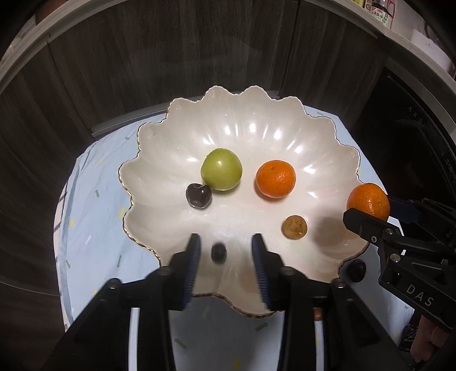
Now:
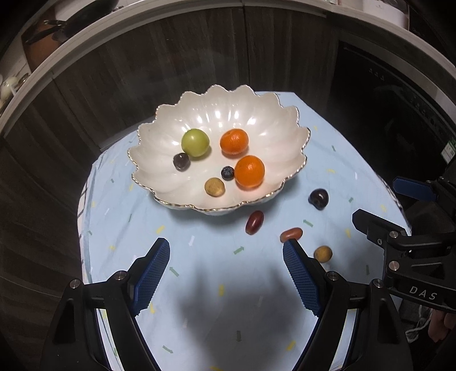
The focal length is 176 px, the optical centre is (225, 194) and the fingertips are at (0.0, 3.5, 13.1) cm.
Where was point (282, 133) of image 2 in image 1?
[334, 178]
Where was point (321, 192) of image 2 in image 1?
[361, 265]
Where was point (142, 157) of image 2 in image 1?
[140, 181]
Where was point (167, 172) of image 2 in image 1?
[175, 206]
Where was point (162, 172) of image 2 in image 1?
[169, 206]
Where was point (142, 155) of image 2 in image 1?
[139, 176]
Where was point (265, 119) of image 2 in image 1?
[312, 149]
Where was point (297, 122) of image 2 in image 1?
[356, 172]
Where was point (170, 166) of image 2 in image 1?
[181, 197]
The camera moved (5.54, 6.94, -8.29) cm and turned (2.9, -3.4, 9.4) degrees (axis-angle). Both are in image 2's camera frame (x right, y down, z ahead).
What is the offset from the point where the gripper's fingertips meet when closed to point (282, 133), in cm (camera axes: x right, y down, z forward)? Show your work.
In image 1: (334, 178)
Lens distortion: too large to triangulate
Depth ≈ 28.5 cm
Right of the camera ≈ 10.1 cm
Down from the camera ≈ -10.6 cm
Offset = (right, down, depth) - fingertips = (10.1, -10.6, 28.5) - (0.0, 3.5, 13.1) = (10.1, -14.1, 15.4) cm
Between the fingers? no
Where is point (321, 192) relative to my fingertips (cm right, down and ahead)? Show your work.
In image 1: (361, 265)
Lens distortion: too large to triangulate
Depth ≈ 22.3 cm
Right of the camera ≈ 13.6 cm
Down from the camera ≈ -0.2 cm
Offset = (right, down, depth) - fingertips = (13.6, -0.2, 22.3) - (0.0, 3.5, 13.1) = (13.6, -3.7, 9.2) cm
Between the fingers? no
